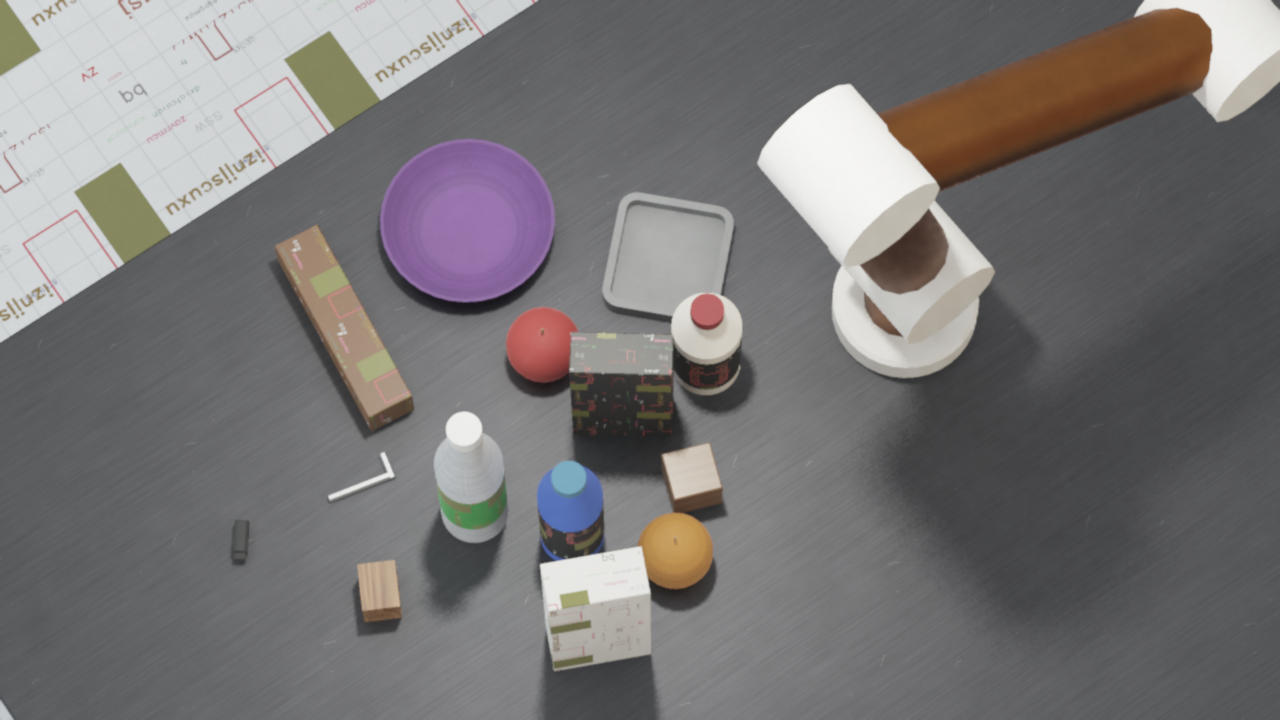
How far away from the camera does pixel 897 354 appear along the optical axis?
3.987 metres

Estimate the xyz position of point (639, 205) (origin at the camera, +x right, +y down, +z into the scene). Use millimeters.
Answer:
(0, -142, 4070)

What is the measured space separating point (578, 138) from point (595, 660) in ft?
1.651

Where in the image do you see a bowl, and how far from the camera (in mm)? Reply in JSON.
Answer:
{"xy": [467, 220], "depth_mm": 4065}

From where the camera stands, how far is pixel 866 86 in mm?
4112

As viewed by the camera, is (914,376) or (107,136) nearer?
(914,376)

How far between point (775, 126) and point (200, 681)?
73.8 cm

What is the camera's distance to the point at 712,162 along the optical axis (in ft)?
13.410

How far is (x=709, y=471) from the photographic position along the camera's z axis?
3.940 m

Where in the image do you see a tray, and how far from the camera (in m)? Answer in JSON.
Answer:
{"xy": [665, 254], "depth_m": 4.054}

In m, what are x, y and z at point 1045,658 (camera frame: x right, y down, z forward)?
(0.359, 0.264, 3.928)

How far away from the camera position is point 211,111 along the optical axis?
478.0 cm

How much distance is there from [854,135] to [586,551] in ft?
1.870

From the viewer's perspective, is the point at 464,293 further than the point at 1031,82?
Yes

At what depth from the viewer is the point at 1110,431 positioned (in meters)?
3.998

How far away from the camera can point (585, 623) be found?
3.801m

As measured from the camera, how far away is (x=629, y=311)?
13.223ft

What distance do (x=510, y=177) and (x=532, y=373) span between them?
204mm

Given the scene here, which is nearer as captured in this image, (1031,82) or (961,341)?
(1031,82)
